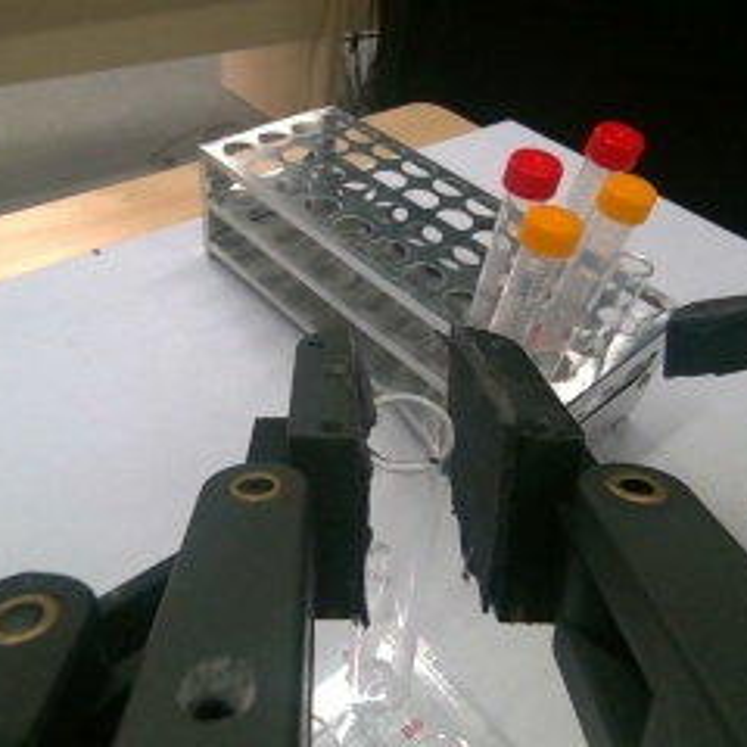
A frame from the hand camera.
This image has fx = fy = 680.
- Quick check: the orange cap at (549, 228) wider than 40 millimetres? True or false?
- false
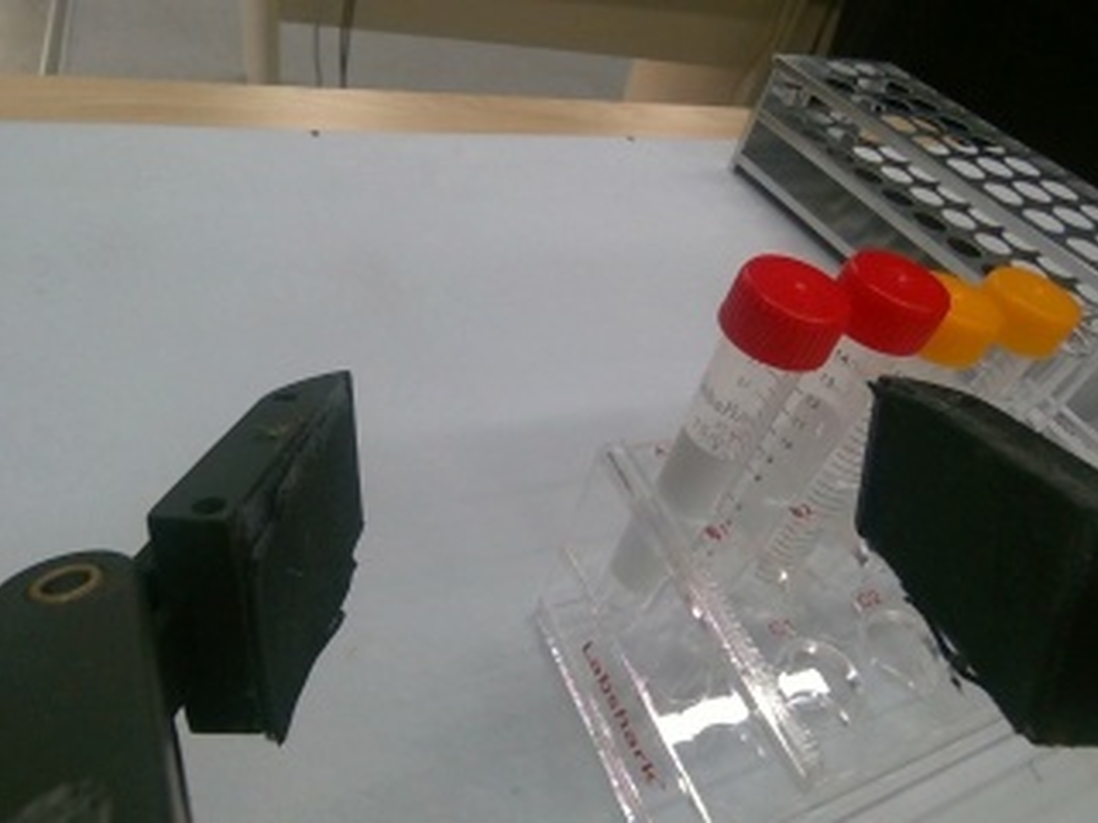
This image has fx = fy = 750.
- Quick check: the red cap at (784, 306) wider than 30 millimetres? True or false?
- false
